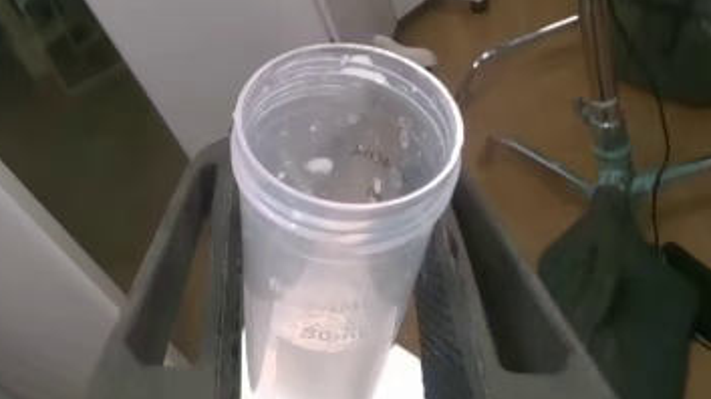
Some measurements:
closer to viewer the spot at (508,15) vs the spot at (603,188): The spot at (603,188).
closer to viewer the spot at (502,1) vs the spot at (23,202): The spot at (23,202).
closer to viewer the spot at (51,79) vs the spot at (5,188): The spot at (5,188).
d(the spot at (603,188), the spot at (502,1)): 93 cm.
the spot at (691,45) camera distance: 127 cm.
